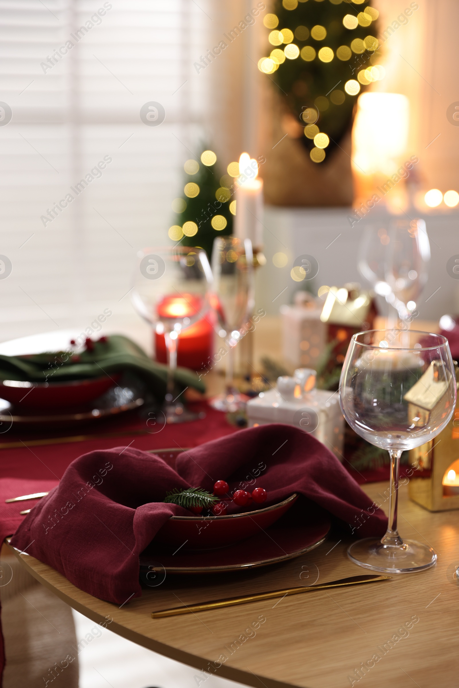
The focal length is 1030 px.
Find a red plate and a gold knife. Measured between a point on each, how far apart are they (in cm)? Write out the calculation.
Red plate: at (249, 550), depth ≈ 94.0 cm
Gold knife: at (267, 594), depth ≈ 89.8 cm
Difference across the image ≈ 3.4 cm
Depth difference = 94.0 - 89.8 = 4.2 cm
Total distance = √(difference across the image² + depth difference²) = √(3.4² + 4.2²) = 5.4 cm
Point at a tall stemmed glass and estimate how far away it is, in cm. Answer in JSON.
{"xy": [173, 303], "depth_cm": 134.5}
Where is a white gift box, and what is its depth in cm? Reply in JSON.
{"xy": [301, 409], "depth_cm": 113.7}
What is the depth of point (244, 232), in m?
1.45
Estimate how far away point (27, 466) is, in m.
1.17
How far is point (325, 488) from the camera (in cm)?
98.9
